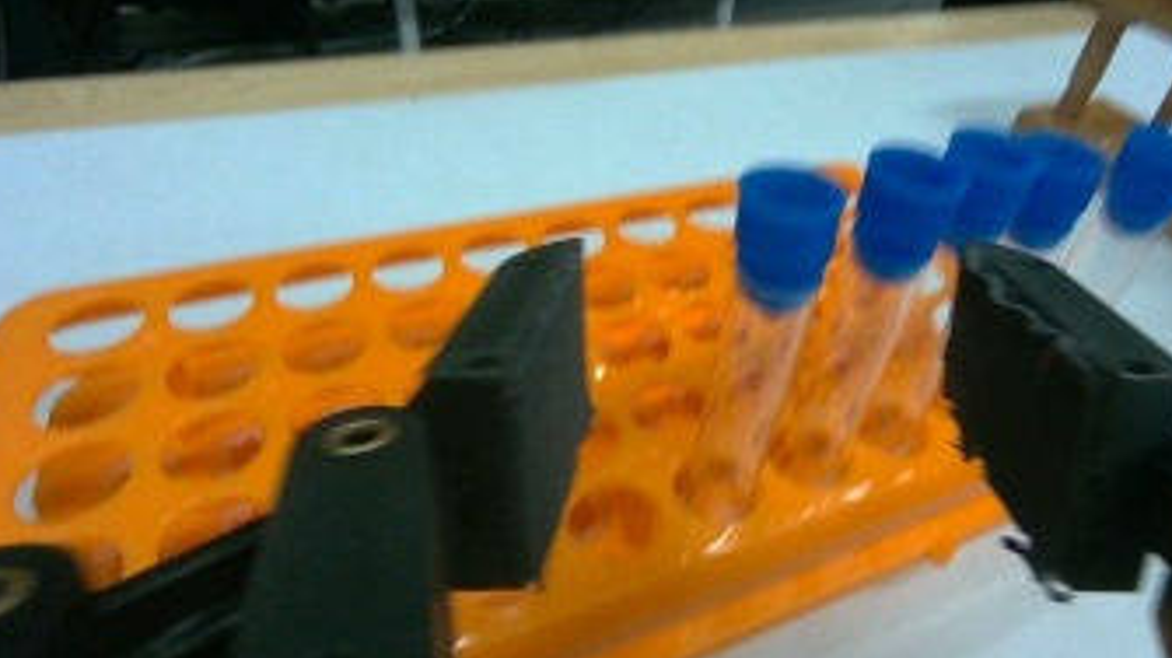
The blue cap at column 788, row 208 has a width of 0.014 meters.
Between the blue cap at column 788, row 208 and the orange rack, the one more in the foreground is the blue cap.
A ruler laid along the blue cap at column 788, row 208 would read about 0.022 meters.
